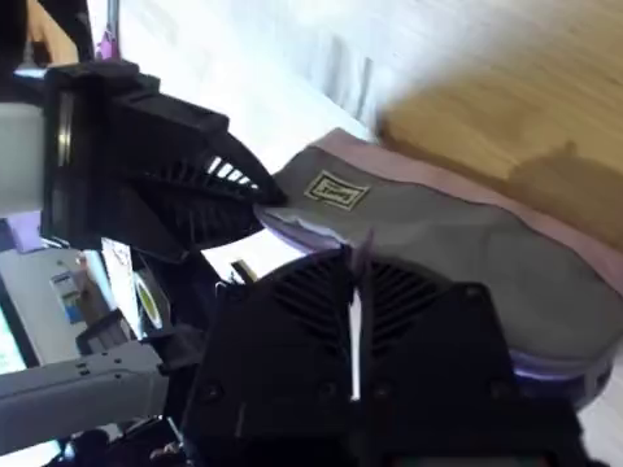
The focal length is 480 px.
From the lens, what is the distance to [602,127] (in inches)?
8.31

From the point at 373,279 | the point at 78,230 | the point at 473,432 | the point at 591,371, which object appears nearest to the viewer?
the point at 473,432

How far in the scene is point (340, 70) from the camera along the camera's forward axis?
0.341 meters

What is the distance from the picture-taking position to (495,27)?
0.782 ft

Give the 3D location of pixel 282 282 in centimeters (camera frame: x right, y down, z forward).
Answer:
(-0.9, 1.6, 15.5)

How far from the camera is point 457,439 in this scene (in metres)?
0.096

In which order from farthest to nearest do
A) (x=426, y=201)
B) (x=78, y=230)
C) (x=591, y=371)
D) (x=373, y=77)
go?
(x=373, y=77) → (x=78, y=230) → (x=426, y=201) → (x=591, y=371)

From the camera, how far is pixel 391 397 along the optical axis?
0.107 metres

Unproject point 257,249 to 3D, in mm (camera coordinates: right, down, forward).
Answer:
(-60, 18, 542)

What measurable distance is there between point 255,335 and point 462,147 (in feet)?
0.645

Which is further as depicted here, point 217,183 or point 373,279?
point 217,183

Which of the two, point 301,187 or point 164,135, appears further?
point 301,187

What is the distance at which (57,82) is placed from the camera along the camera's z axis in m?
0.242

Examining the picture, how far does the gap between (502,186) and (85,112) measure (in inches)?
8.93

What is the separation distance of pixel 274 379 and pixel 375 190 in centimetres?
17.3

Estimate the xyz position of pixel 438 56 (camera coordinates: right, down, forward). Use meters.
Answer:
(0.074, -0.104, 0.272)

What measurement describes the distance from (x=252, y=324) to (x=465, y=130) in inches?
7.63

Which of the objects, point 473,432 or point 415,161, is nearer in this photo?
point 473,432

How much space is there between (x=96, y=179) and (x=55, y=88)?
50mm

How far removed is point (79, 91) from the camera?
0.803 ft

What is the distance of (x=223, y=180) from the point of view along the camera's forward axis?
0.944ft

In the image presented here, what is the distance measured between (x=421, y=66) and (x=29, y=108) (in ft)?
0.705

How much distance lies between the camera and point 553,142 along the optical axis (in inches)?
9.14
